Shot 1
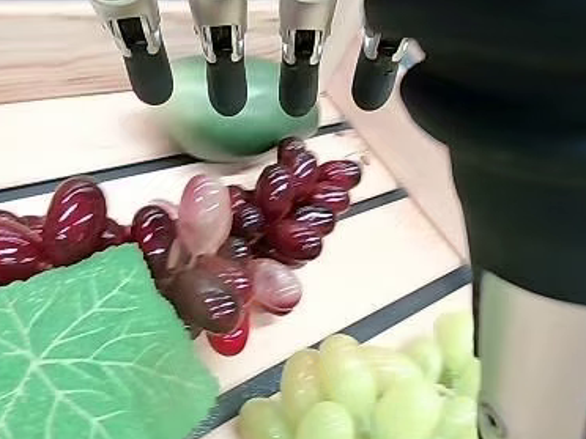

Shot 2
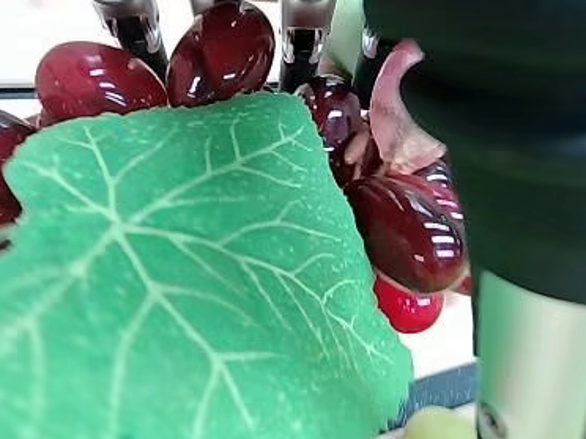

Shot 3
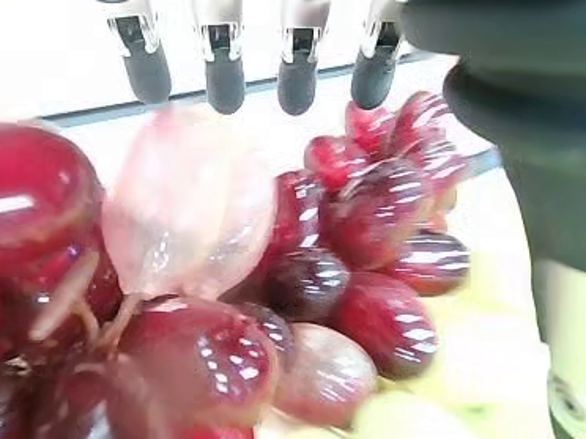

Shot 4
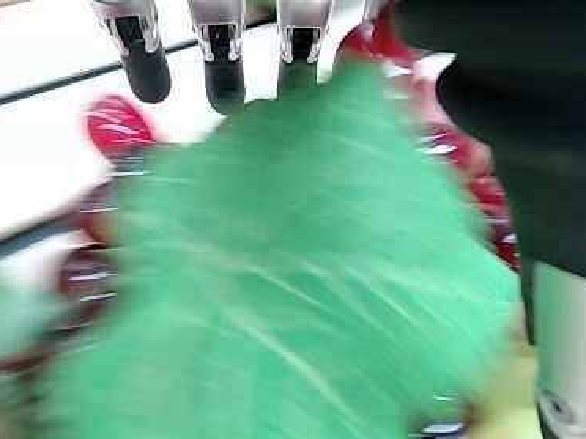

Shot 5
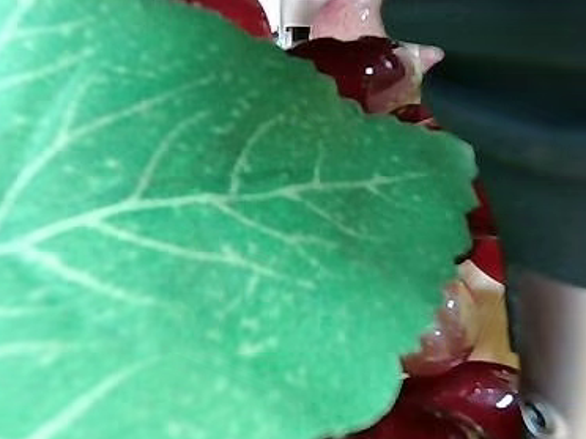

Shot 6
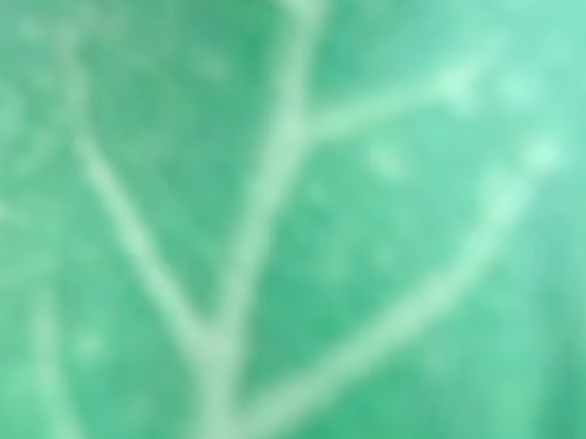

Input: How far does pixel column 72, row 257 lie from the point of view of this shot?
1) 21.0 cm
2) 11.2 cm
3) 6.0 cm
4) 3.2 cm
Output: 3) 6.0 cm
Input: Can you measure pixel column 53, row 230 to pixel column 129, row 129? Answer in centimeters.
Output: 1.6 cm.
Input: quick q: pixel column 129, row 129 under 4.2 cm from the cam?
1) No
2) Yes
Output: 1) No
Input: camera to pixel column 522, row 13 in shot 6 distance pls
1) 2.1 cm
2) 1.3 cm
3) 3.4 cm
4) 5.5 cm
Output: 4) 5.5 cm
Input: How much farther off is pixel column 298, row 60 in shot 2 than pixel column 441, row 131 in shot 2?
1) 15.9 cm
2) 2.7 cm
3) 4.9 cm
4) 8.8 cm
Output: 4) 8.8 cm
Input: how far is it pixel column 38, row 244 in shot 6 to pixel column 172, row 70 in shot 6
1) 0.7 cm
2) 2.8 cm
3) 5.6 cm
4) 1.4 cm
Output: 2) 2.8 cm
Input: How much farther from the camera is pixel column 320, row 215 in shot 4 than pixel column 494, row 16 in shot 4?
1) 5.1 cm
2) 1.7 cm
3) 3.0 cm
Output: 1) 5.1 cm
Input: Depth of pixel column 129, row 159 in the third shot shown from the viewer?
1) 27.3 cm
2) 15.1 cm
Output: 2) 15.1 cm
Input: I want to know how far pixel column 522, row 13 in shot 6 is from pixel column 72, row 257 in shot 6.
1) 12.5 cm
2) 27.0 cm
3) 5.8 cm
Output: 3) 5.8 cm
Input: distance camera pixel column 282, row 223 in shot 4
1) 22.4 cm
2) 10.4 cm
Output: 2) 10.4 cm
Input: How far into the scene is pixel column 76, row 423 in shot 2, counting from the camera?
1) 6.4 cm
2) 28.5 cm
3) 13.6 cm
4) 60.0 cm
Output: 1) 6.4 cm
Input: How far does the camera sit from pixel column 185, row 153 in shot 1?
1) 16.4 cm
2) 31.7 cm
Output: 2) 31.7 cm
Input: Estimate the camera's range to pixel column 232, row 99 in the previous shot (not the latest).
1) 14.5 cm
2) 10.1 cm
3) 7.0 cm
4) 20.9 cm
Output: 3) 7.0 cm
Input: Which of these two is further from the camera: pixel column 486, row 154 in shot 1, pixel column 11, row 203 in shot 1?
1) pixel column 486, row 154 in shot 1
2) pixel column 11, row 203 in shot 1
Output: 2) pixel column 11, row 203 in shot 1
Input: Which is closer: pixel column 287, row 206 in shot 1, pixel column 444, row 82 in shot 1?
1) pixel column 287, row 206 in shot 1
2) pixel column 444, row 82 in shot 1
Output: 2) pixel column 444, row 82 in shot 1
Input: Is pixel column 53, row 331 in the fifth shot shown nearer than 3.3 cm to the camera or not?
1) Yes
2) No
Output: 2) No
